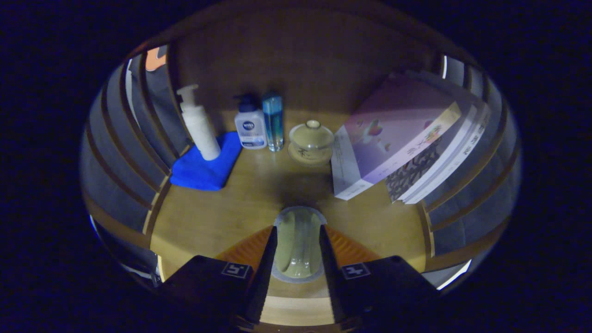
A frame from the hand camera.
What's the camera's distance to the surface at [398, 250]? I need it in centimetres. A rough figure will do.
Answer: 16cm
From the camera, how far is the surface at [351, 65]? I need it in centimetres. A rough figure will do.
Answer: 17cm
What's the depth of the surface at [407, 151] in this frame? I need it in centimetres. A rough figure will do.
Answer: 13cm
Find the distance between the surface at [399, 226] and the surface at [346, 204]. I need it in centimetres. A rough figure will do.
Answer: 11cm
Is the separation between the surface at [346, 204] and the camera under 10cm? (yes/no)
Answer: no
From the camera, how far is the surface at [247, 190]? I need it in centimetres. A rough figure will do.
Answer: 24cm
